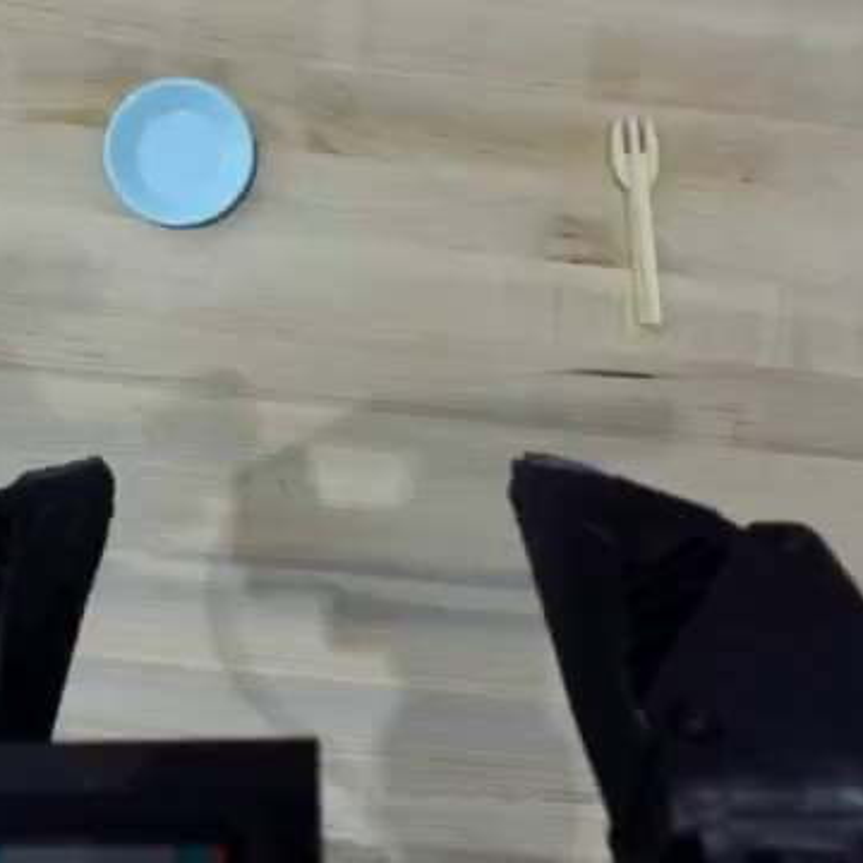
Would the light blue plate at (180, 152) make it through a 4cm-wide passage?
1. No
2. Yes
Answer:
1
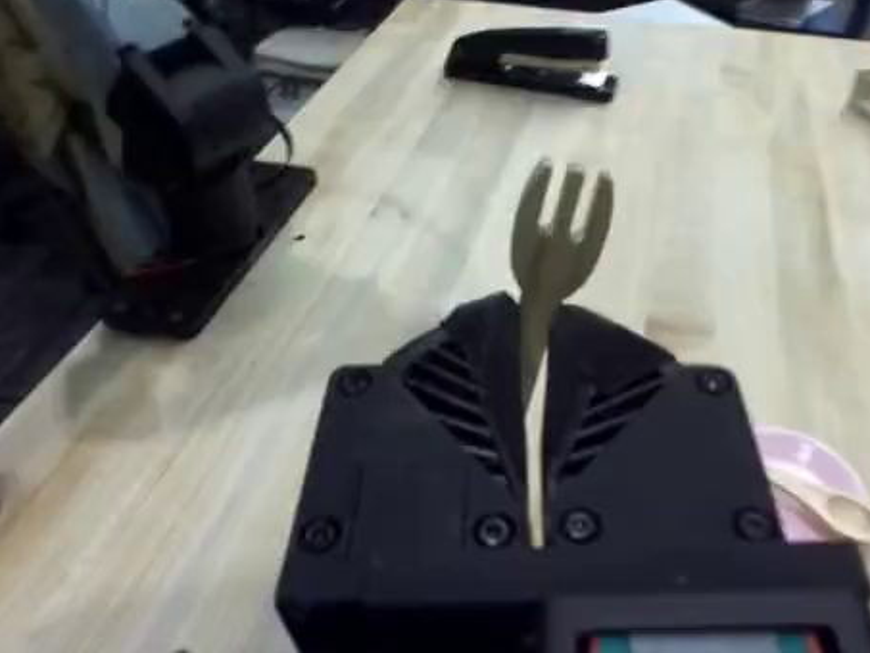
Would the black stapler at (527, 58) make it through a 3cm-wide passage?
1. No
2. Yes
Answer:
1
